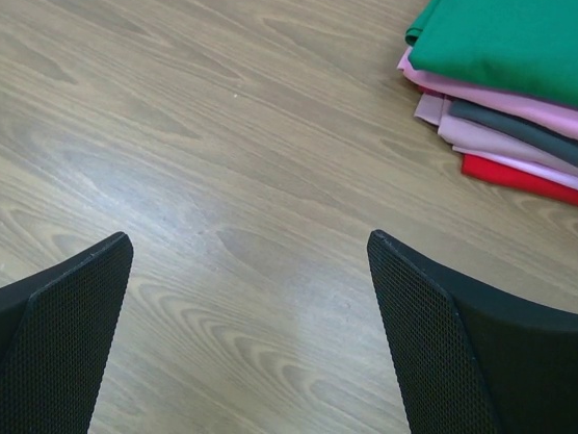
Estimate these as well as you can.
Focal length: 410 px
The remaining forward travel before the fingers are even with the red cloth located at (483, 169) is 15.3 cm.
